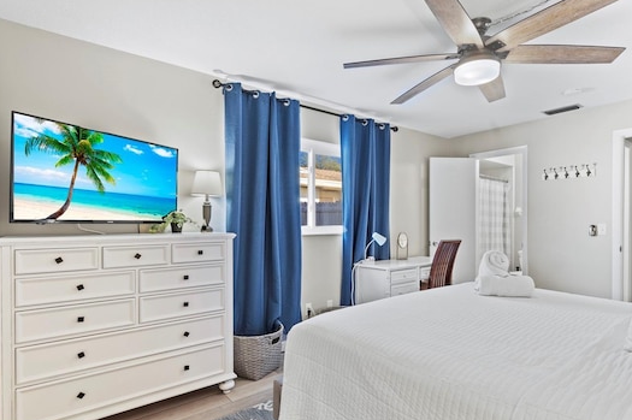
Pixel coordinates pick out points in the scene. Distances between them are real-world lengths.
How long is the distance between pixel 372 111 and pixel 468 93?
39.5 inches

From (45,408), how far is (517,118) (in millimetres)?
4864

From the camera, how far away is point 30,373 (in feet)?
6.43

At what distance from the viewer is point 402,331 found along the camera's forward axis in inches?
63.8

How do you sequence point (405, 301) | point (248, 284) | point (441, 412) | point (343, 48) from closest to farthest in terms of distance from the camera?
point (441, 412), point (405, 301), point (343, 48), point (248, 284)

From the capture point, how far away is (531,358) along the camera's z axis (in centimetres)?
129

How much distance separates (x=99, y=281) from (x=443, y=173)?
3943 mm

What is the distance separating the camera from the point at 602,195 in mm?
3694

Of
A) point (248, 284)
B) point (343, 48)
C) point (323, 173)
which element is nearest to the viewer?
point (343, 48)

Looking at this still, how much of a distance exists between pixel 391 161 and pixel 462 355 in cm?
334

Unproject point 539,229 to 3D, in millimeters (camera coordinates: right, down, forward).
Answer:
(2644, 230, 4185)

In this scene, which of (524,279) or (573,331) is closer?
(573,331)

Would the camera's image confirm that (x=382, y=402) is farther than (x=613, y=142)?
No

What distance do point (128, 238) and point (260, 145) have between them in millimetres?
1357

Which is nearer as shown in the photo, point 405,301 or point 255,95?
point 405,301

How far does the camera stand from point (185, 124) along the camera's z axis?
2.99 m

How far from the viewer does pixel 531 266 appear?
4241mm

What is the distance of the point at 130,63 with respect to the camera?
275 centimetres

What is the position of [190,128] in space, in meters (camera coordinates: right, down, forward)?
(-0.99, -0.65, 3.01)

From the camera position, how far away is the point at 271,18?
2236 mm

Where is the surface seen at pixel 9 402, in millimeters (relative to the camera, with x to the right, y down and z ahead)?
(-1550, 978, 1894)

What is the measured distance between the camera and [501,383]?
1.11 meters

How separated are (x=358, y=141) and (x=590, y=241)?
2.71m
